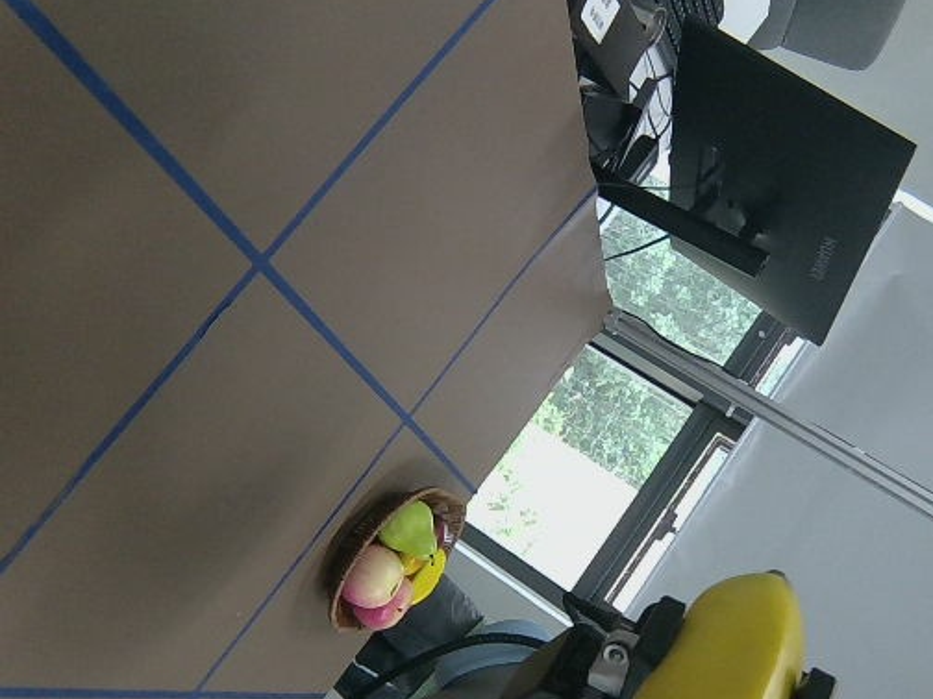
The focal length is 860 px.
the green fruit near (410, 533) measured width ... 7.2 cm
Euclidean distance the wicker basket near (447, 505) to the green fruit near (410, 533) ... 16.7 cm
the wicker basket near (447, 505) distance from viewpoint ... 126.7 cm
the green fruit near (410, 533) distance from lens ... 110.3 cm
